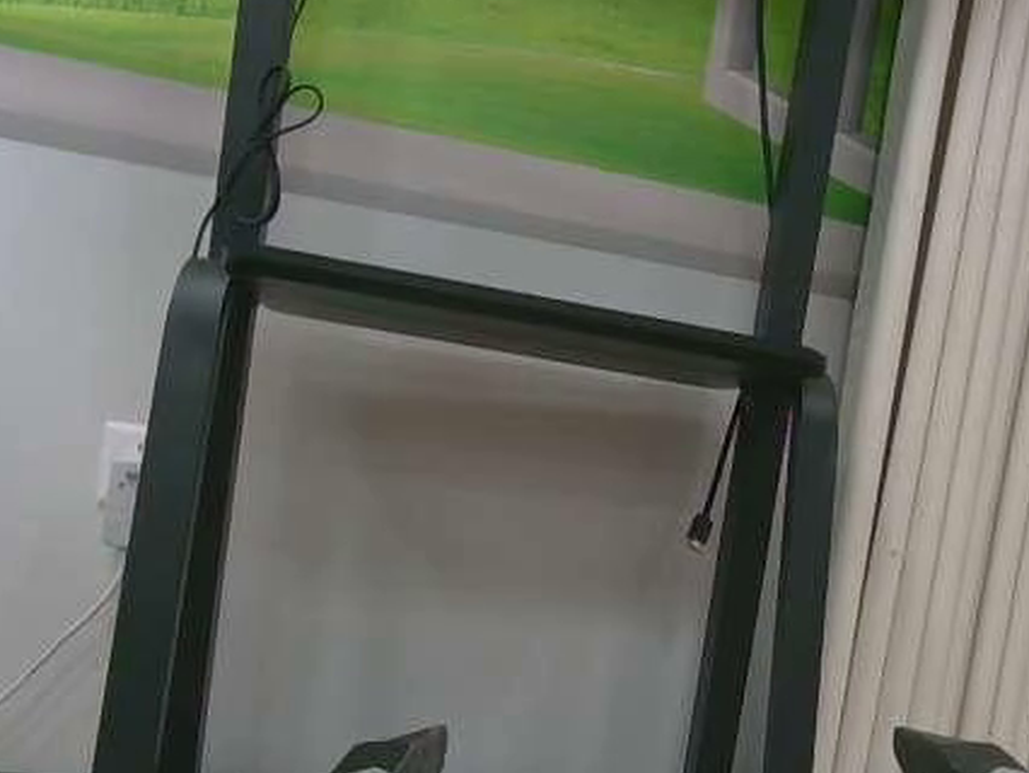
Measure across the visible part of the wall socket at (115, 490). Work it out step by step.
Physical size ≈ 12.3 cm
Edges: (107, 545), (126, 423)
Apparent size = √((126 - 107)² + (545 - 423)²) = 123 px
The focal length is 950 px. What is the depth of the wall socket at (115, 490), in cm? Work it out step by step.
Distance from the camera = focal length × physical size / apparent size = 950 × 12.3 / 123 = 95.0 cm
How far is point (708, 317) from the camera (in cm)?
104.3
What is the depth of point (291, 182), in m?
0.946
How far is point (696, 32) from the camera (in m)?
1.004
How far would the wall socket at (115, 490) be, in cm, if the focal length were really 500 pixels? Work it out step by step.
Distance from the camera = focal length × physical size / apparent size = 500 × 12.3 / 123 = 50.0 cm
